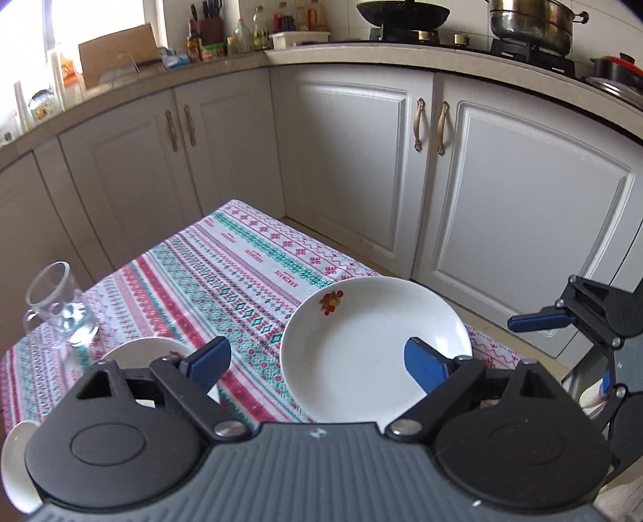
Quick one: depth of the table at (241, 273) in m? Use a full sentence.
Answer: From the lens, the table at (241, 273) is about 0.402 metres away.
What is the distance between the camera and the surface at (360, 370) in m? Use a full sentence.
Answer: From where the picture was taken, the surface at (360, 370) is about 0.282 metres away.
From the camera's viewpoint, is the surface at (124, 491) closer in than the surface at (237, 147)?
Answer: yes
What's the distance to the surface at (154, 282) from the camera position in m? Use a full sentence.
Answer: The distance from the camera to the surface at (154, 282) is 0.398 metres.
how far between the surface at (453, 168) and the table at (241, 273)
Measure in m. Use a full sentence.
Answer: Measured in 3D, the distance from the surface at (453, 168) to the table at (241, 273) is 0.595 metres.
